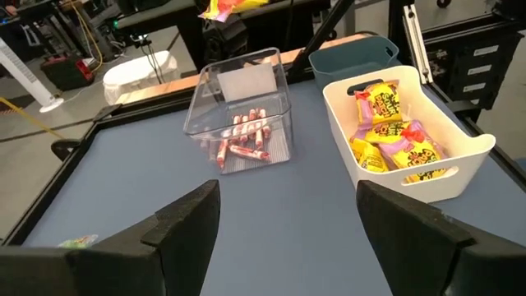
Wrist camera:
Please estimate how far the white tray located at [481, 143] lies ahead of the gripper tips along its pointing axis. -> Projected onto the approach axis, the distance from the fingertips to the white tray located at [481, 143] comes to 6.4 inches.
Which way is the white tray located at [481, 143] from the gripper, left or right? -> Relative to the gripper, the white tray located at [481, 143] is on the right.
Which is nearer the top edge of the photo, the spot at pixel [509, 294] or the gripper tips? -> The gripper tips are closer to the top edge than the spot at pixel [509, 294].
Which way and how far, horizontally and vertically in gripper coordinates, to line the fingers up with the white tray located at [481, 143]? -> To center the white tray located at [481, 143] on the tool axis, the gripper moves 8.4 inches right and 1.2 inches down.
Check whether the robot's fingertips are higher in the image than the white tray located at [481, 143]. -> No.
